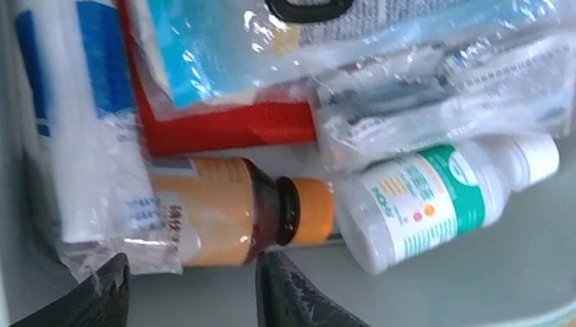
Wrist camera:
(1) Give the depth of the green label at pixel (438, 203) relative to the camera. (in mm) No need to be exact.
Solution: Roughly 230 mm
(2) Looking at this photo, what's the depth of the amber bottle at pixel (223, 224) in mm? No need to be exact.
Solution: Roughly 195 mm
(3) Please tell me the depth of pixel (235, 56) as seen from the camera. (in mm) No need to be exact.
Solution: Roughly 185 mm
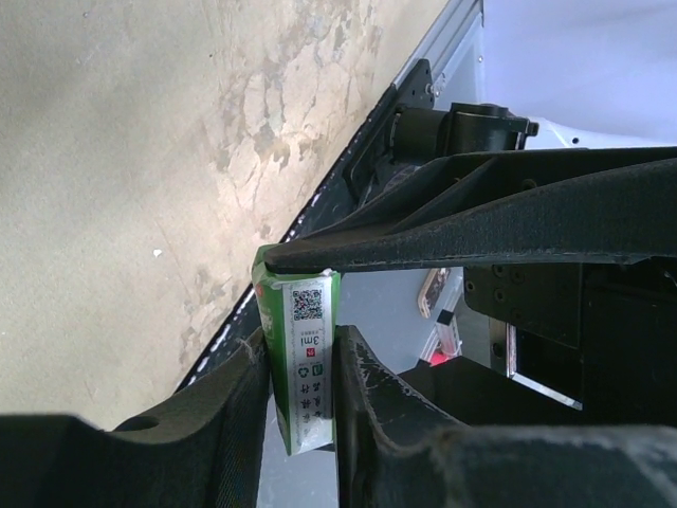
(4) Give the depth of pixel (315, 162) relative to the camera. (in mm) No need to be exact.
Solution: Roughly 425 mm
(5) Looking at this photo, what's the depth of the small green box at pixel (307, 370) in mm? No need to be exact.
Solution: Roughly 127 mm
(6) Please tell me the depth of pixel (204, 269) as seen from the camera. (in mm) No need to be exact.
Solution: Roughly 338 mm
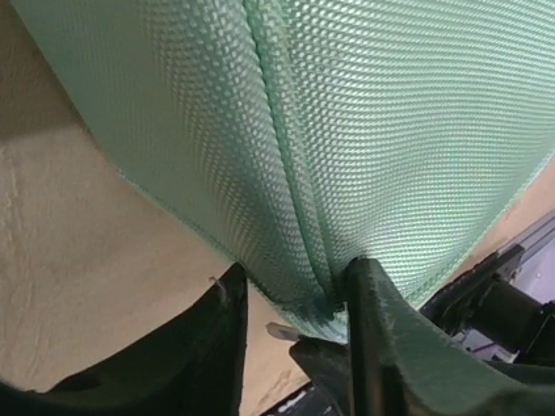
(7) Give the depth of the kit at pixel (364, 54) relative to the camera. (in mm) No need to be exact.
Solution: Roughly 102 mm
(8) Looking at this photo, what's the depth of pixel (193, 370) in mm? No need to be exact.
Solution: Roughly 91 mm
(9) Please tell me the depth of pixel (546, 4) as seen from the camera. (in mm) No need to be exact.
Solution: Roughly 133 mm
